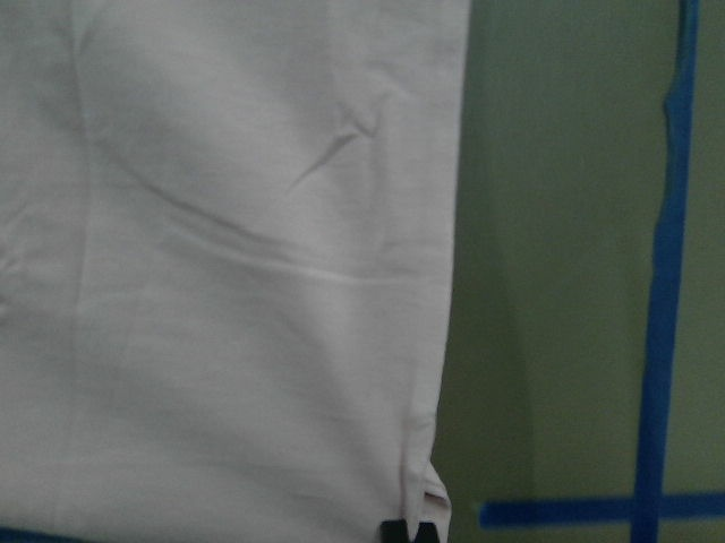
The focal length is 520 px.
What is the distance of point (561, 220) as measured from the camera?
0.169 m

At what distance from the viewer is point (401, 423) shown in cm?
16.6

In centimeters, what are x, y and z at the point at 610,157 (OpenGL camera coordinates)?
(7.9, 3.6, -16.8)

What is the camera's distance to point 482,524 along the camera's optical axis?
0.180 metres

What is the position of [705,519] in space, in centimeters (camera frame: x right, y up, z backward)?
(12.1, -8.9, -18.5)

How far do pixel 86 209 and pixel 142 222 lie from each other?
0.69 inches

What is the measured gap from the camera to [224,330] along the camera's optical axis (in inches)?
6.62

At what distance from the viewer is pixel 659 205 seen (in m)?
0.172

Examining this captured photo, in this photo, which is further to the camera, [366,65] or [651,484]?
[651,484]

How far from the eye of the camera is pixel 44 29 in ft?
0.502

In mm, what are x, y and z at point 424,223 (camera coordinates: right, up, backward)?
(19, 15, -167)

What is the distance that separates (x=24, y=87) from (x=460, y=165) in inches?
5.29

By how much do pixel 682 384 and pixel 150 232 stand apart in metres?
0.184

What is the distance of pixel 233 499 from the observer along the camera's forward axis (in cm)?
17.1

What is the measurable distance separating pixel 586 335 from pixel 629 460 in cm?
4.8

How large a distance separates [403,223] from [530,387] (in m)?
0.069

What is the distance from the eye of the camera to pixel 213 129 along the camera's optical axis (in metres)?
0.160

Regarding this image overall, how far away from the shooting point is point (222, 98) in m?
0.160

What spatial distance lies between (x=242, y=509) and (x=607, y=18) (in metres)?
0.195
